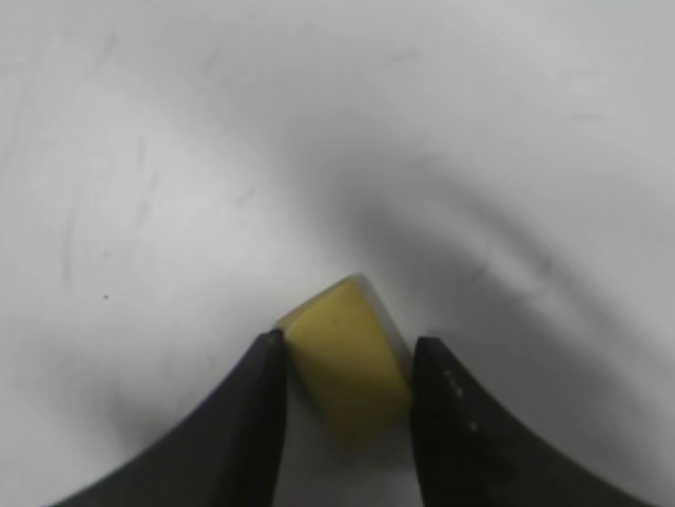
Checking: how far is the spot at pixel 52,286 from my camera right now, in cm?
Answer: 12.4 centimeters
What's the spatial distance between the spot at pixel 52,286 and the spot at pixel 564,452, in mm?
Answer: 130 millimeters
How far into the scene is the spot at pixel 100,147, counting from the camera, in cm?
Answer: 12.2 centimeters
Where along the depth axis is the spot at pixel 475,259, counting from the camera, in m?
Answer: 0.125 meters
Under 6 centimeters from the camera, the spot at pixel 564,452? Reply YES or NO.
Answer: NO
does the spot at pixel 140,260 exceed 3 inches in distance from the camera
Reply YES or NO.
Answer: YES
